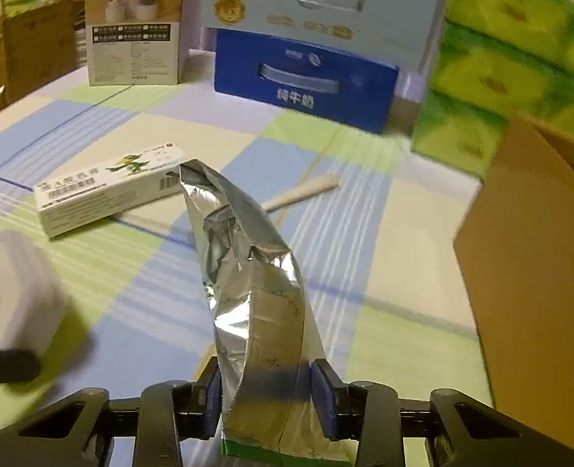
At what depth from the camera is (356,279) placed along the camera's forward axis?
9.95 inches

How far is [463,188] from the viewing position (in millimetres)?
378

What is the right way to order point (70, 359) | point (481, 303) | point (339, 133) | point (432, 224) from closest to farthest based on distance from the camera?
point (70, 359) → point (481, 303) → point (432, 224) → point (339, 133)

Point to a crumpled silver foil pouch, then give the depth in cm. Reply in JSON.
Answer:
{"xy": [256, 311], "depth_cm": 11.1}

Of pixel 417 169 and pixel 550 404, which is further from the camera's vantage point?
pixel 417 169

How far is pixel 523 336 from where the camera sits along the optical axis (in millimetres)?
178

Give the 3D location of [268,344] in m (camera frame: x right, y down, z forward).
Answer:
(-0.005, 0.032, 0.106)

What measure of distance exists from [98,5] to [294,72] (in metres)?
0.269

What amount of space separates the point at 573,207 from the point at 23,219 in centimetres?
36.4

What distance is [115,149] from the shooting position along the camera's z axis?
13.29 inches

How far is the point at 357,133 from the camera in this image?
431mm

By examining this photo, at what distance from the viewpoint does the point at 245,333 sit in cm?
10.6

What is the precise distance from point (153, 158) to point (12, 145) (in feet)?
0.658

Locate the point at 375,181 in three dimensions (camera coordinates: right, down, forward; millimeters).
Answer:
(85, -51, 355)

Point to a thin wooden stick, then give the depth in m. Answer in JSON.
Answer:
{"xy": [302, 194], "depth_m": 0.318}

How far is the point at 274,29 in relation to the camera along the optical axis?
1.302 feet

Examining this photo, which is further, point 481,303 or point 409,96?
point 409,96

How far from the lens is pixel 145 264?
0.236 meters

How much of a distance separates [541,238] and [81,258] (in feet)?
0.936
